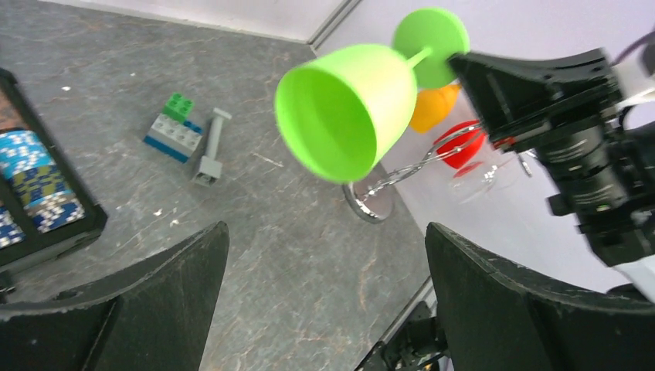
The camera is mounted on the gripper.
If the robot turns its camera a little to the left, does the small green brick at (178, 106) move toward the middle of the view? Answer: Yes.
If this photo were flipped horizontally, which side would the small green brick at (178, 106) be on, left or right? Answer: Right.
